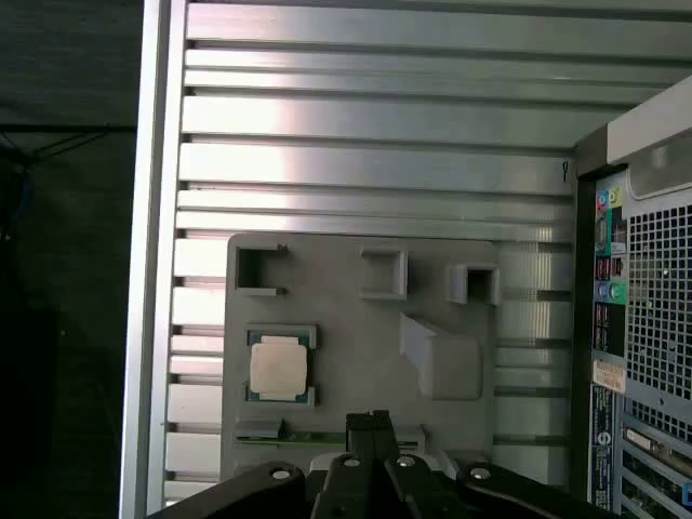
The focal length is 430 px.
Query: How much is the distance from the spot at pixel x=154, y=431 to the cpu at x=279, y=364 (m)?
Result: About 0.12 meters, straight-line.
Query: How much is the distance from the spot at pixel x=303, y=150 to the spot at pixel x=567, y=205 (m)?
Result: About 0.22 meters, straight-line.
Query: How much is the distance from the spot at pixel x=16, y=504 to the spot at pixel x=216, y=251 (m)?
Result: About 1.35 meters, straight-line.
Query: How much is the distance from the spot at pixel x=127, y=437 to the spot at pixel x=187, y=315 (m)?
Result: About 0.11 meters, straight-line.
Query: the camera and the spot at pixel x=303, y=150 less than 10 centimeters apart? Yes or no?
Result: no
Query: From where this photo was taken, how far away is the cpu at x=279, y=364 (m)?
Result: Depth: 0.33 meters.
